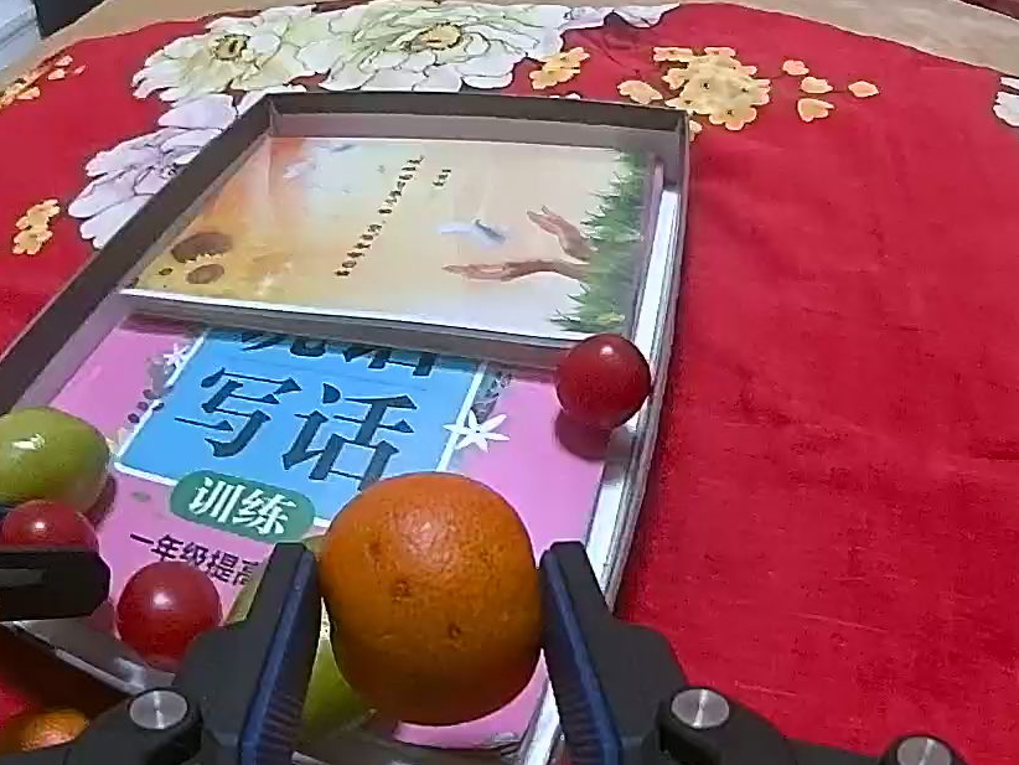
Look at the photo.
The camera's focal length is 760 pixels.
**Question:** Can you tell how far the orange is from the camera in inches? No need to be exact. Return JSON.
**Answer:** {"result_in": 4}

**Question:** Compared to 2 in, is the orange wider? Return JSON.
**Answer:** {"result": false}

